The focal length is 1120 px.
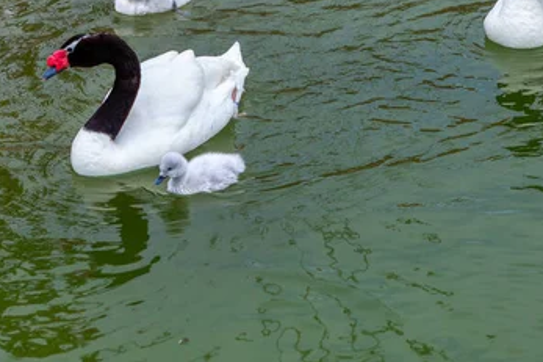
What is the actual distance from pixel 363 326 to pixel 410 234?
103cm

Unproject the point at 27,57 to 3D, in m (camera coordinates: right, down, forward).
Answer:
(-2.23, -1.13, 10.36)

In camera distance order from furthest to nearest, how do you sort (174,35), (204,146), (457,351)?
(174,35) → (204,146) → (457,351)

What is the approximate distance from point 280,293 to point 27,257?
5.89ft

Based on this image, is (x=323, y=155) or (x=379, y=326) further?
(x=323, y=155)

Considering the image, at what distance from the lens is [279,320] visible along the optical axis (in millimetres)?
6764

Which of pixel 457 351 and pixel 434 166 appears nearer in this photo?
pixel 457 351

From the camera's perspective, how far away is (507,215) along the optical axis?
7.56 metres

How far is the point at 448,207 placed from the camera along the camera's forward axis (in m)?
7.70

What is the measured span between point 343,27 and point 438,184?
2.79 m

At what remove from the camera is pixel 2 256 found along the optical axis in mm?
7630

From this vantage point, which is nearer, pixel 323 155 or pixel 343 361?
pixel 343 361

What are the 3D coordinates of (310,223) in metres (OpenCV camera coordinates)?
(0.27, 0.29, 7.62)

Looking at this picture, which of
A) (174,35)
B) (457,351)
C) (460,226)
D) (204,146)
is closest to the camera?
(457,351)

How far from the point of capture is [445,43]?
32.9 feet

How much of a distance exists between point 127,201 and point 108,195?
17 cm

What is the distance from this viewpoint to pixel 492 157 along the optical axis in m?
8.31

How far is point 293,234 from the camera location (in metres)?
7.53

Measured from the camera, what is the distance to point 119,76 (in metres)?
8.76

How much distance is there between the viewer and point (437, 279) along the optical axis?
698cm

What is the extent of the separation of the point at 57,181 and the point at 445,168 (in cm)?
293

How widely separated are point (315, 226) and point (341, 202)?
13.4 inches

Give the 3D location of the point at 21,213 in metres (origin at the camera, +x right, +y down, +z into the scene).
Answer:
(-1.79, 0.23, 8.11)
